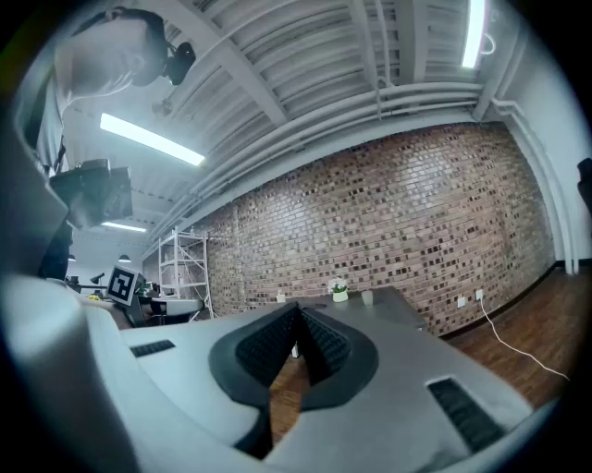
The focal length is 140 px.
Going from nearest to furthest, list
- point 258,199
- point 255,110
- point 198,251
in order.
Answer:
point 255,110
point 258,199
point 198,251

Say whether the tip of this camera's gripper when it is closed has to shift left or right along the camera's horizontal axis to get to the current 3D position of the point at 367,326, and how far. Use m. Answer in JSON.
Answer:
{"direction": "right", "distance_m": 0.350}

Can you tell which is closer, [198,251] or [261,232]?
[261,232]

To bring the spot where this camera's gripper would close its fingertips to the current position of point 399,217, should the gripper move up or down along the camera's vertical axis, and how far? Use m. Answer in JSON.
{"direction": "up", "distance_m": 0.202}

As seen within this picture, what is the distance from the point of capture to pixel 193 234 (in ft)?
7.45

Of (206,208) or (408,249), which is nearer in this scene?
(408,249)

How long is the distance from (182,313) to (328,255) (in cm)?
138.0

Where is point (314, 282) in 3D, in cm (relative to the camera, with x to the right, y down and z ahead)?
(20.4, 54.8, 147.6)

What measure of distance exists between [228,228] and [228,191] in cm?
69.5

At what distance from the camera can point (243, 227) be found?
2.04 metres

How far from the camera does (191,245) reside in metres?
2.65

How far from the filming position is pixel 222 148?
1832 mm

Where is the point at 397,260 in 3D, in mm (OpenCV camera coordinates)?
(971, 275, 1159)

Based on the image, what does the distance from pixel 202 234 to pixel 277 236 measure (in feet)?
5.77

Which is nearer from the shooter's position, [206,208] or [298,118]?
[298,118]

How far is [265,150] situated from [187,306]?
1.80 m

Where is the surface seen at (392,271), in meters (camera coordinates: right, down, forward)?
(0.926, 0.373, 1.163)

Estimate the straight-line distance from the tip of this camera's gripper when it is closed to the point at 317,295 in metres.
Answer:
1.50

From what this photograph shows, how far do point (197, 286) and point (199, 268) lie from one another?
1.317ft

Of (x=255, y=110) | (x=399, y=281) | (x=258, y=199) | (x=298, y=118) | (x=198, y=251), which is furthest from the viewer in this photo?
(x=198, y=251)

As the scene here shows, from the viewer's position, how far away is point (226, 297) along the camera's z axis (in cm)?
203.4

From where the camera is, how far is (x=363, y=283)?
49.77 inches

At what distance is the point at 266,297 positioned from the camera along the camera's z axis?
1.71 m

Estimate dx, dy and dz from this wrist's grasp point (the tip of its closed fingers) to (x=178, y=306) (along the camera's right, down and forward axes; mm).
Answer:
(-217, 88, 94)

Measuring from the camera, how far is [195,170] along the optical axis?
193.9 centimetres

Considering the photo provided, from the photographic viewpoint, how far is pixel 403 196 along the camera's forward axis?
119.8 cm

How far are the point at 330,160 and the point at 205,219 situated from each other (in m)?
2.57
